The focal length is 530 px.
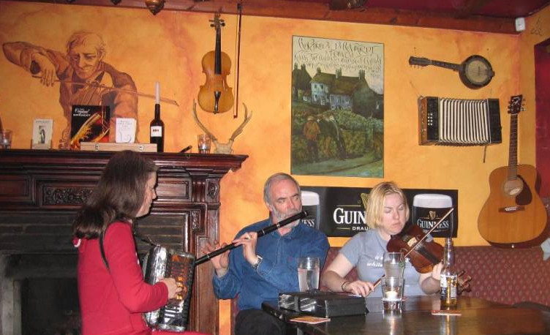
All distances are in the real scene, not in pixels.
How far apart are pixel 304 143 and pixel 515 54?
2.11 meters

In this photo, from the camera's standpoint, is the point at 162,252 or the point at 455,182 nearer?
the point at 162,252

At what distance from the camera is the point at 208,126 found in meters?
4.23

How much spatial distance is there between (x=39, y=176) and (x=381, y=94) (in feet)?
9.06

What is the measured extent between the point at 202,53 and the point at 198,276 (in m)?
1.76

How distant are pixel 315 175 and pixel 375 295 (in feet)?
4.67

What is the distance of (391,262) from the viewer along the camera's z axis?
7.70ft

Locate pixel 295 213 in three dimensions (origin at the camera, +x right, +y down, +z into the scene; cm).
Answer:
(13, 29, 339)

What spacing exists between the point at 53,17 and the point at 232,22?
1.39 meters

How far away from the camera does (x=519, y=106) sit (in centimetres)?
439

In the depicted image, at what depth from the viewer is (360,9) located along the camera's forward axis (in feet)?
14.4

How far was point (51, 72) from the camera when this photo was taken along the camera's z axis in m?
4.05

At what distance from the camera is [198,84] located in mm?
4234

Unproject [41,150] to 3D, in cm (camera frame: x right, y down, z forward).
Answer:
(-163, -12, 369)

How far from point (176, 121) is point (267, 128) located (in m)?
0.73

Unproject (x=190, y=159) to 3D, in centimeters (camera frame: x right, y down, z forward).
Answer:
(-61, -6, 385)

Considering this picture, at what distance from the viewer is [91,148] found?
12.4 feet

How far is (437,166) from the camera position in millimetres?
4559

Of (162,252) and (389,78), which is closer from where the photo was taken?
(162,252)

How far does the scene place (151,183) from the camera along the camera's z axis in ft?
8.37
